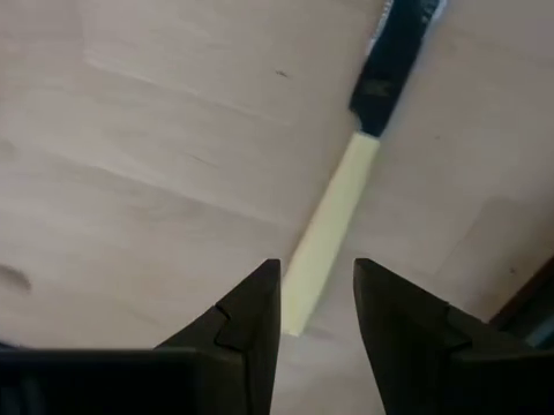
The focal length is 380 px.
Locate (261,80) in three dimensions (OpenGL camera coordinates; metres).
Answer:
(-0.006, 0.046, -0.136)

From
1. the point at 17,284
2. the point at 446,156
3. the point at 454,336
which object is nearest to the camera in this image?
the point at 454,336

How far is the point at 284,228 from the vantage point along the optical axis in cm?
17.5

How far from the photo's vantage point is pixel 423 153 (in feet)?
0.462

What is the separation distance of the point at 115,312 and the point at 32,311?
0.071 meters

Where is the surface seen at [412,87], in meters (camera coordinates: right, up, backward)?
(0.046, 0.041, -0.127)

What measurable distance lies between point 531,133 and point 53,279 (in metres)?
0.265

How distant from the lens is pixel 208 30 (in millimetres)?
129

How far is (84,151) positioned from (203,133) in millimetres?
61

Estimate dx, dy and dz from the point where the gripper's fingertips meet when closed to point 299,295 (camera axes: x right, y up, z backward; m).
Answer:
(0.001, -0.028, -0.093)

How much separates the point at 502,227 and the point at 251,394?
0.136 meters

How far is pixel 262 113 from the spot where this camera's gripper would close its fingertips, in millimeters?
67

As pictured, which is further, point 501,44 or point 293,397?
point 293,397

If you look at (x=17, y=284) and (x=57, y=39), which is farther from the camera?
(x=17, y=284)

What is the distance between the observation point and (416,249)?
0.168 meters

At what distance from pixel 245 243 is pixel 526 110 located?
128 mm

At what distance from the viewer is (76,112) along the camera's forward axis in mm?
159

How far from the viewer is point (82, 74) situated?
148mm

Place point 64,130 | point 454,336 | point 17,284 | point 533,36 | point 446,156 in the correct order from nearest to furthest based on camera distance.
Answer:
point 454,336 < point 533,36 < point 446,156 < point 64,130 < point 17,284

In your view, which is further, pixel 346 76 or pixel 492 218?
pixel 492 218

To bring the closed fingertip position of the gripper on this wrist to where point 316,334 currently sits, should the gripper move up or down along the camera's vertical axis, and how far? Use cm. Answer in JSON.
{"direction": "down", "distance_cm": 5.6}

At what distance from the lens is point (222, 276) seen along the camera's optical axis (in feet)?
0.671

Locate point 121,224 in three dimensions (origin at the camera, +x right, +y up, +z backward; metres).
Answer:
(-0.081, -0.009, -0.195)

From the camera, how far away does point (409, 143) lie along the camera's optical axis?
0.139m

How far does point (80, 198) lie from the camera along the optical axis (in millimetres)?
190

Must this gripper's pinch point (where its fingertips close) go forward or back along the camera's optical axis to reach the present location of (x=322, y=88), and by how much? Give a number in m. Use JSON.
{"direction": "forward", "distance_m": 0.024}

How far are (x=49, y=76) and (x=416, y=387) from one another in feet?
0.552
